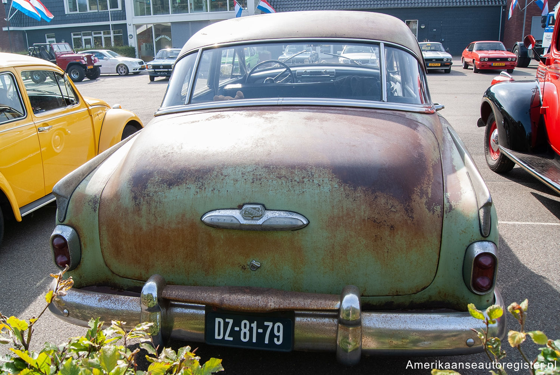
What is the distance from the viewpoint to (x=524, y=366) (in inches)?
99.2

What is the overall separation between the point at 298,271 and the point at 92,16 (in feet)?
132

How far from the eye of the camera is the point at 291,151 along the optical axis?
2344 millimetres

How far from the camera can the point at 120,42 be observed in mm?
36469

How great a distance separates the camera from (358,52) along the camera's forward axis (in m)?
3.44

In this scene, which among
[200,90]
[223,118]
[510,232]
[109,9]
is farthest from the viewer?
[109,9]

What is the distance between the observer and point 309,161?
7.44ft

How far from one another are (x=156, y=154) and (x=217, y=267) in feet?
2.44

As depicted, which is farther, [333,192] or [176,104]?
[176,104]

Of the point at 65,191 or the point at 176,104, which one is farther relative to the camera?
the point at 176,104

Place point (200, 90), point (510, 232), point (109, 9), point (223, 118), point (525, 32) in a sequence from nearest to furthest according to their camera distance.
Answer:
point (223, 118) → point (200, 90) → point (510, 232) → point (525, 32) → point (109, 9)

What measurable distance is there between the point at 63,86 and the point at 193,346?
3783 millimetres

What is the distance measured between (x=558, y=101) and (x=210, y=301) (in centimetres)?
433

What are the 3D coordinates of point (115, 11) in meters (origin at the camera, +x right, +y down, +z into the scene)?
(-13.11, -14.10, 35.91)

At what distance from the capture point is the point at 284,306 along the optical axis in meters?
2.05

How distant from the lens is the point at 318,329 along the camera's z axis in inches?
80.5

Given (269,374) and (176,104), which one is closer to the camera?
(269,374)

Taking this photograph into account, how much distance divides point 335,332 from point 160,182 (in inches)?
44.2

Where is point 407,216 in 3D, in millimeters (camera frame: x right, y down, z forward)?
(601, 135, 2119)

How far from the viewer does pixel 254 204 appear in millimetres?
2137

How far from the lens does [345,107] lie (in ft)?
9.62

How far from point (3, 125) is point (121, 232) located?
260 cm

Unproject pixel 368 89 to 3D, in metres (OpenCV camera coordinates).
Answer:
(0.63, -0.70, 3.21)
